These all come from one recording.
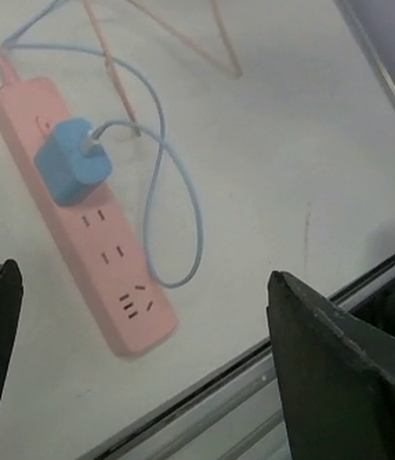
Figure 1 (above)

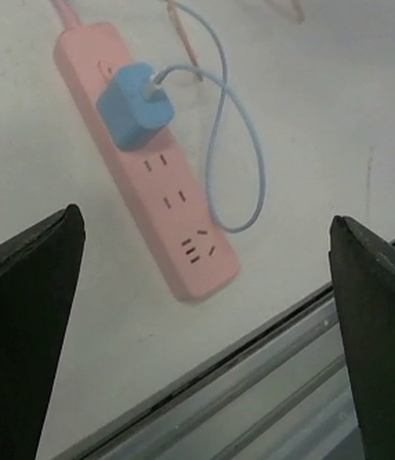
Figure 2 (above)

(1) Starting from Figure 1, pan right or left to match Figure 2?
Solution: left
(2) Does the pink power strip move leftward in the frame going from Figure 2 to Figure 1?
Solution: yes
